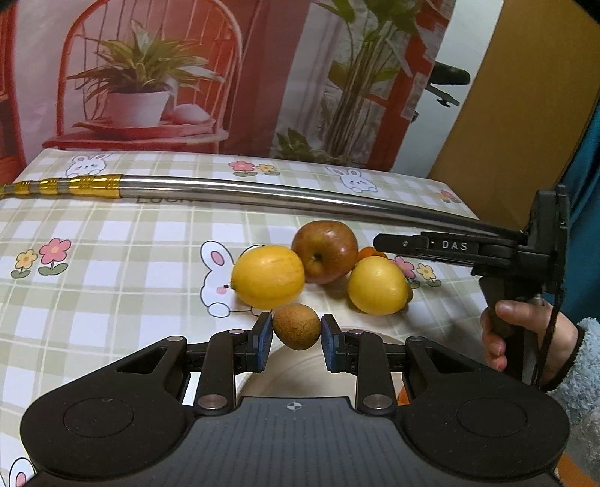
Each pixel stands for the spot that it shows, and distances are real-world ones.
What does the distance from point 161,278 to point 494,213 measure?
0.739 m

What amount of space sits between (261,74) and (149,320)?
21.84 inches

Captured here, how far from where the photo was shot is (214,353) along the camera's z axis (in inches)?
3.44

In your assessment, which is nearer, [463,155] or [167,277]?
[167,277]

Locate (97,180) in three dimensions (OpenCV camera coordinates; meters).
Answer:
(-0.249, -0.091, 0.281)

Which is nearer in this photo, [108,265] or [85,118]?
[108,265]

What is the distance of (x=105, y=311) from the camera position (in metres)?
0.200

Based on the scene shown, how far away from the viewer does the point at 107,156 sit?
0.373 m

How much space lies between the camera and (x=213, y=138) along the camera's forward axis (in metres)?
0.608

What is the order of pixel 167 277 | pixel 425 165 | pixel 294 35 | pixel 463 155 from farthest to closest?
pixel 425 165, pixel 463 155, pixel 294 35, pixel 167 277

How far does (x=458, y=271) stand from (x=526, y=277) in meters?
0.220

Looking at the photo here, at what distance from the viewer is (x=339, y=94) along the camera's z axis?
0.609 m

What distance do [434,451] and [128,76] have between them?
0.674m

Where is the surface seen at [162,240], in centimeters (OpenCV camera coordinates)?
(-14.1, -1.3, 27.7)

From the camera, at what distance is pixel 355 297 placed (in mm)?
260

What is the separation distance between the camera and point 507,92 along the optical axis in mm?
435

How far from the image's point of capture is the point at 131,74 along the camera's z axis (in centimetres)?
42.1

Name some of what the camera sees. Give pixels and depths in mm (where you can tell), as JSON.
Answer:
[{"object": "red apple", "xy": [324, 251], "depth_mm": 256}, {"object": "small orange", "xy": [371, 253]}, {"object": "long steel pole", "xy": [263, 195], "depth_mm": 349}, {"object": "cream plate", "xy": [300, 375], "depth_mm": 206}, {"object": "small brown fruit", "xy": [296, 326], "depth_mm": 139}]
